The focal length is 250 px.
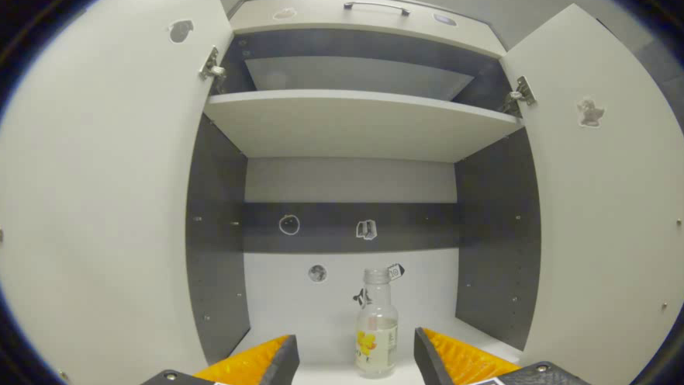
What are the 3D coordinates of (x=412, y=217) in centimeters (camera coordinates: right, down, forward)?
(16.0, 6.3, 54.0)

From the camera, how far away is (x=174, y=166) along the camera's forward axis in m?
0.223

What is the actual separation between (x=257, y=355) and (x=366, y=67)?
0.507 meters

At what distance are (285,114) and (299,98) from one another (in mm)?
48

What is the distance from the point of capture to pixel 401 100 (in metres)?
0.301

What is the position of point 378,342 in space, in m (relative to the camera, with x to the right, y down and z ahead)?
(0.047, 0.231, 0.278)

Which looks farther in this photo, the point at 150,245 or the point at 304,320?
the point at 304,320

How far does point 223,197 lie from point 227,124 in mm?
144

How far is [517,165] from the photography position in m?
0.341

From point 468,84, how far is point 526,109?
0.201 metres

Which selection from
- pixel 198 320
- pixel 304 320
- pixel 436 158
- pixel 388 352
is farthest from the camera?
pixel 436 158

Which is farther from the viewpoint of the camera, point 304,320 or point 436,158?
point 436,158

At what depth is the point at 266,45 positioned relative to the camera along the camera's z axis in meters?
0.344

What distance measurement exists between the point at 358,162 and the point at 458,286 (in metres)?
0.413

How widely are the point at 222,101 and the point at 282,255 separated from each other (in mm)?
365

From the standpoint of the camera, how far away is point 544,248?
25.8cm

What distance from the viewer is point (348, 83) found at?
0.483 m

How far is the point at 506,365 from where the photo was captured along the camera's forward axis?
2.82 inches

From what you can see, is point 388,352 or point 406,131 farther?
point 406,131

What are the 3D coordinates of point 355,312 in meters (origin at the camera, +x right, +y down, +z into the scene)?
(0.028, 0.302, 0.492)

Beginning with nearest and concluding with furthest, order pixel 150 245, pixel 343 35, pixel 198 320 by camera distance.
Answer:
pixel 150 245 → pixel 198 320 → pixel 343 35

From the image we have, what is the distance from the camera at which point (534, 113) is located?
277 millimetres

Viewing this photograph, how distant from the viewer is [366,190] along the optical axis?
0.543 meters
